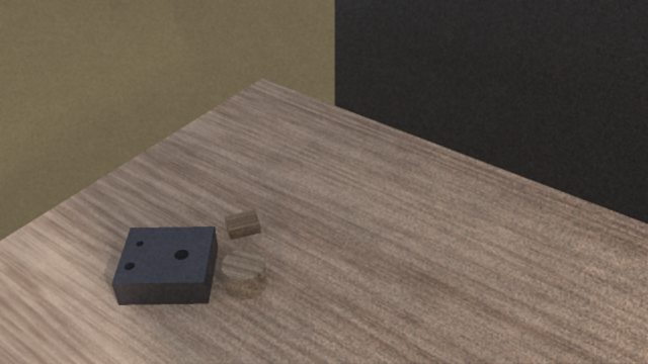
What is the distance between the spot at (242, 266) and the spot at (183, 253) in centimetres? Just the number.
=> 6
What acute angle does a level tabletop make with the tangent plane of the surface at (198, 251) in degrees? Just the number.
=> 0
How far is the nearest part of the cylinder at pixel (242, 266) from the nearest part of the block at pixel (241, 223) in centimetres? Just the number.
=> 4
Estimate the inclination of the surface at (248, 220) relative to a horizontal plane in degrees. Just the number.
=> 1
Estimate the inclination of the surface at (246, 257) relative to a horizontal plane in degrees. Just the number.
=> 0
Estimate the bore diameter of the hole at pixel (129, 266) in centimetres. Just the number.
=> 1
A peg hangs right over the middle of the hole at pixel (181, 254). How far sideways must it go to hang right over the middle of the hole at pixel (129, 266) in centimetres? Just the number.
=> 5
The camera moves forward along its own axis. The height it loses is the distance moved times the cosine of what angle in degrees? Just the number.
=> 51
